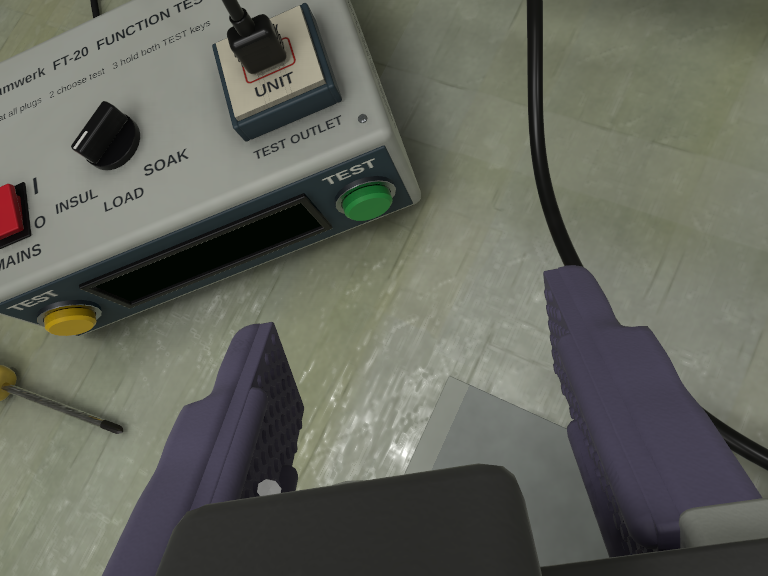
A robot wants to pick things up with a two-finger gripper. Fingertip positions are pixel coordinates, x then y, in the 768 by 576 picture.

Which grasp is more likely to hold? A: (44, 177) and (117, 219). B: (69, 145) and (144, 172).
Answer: B

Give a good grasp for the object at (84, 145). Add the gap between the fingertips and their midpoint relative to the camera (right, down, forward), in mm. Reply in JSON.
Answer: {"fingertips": [[77, 197], [141, 85]], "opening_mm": 77, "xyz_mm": [-162, -87, 372]}

